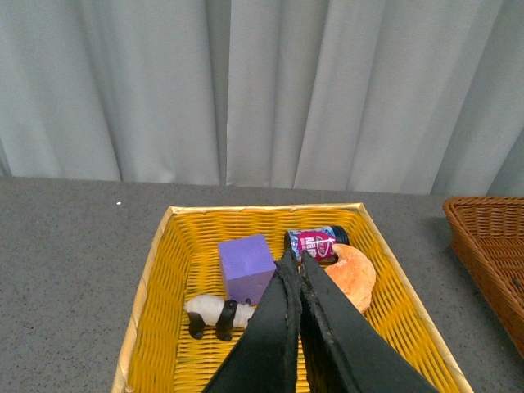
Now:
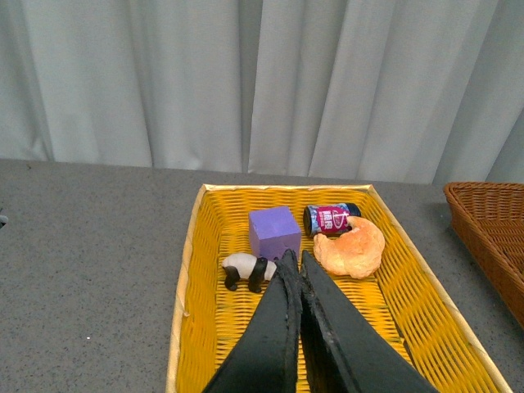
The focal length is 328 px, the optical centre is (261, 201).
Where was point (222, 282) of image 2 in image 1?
[186, 328]
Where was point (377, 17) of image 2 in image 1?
[366, 10]
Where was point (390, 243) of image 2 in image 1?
[382, 277]
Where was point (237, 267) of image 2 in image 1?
[201, 313]
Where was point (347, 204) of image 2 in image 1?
[333, 227]
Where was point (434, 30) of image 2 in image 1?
[433, 24]
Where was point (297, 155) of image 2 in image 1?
[280, 165]
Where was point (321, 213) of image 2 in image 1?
[303, 240]
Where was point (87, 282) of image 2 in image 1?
[27, 332]
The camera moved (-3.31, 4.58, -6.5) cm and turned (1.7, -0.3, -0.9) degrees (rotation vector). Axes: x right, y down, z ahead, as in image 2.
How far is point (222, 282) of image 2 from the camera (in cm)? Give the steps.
In image 1: (186, 328)
Lens distortion: small
With the camera's turn undone = (186, 328) rotated by (-1.7, 0.3, 0.9) degrees = (185, 338)
Parallax in y = 338 - 282 = 56 px
Pixels from centre = 338 - 201 = 137 px
Depth = (focal length × move down - pixels from centre × move ahead) / parallax = (328 × 4.58 - 137 × (-6.5)) / 56 = (1502.24 - (-890.5)) / 56 = 2392.74 / 56 = 42.7 cm
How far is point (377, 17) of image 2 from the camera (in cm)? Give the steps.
In image 1: (366, 10)
Lens distortion: small
With the camera's turn undone = (366, 10) rotated by (-1.7, 0.3, 0.9) degrees = (369, 24)
Parallax in x = 369 - 377 = -8 px, too small to triangulate
Depth ≈ 50.0 cm
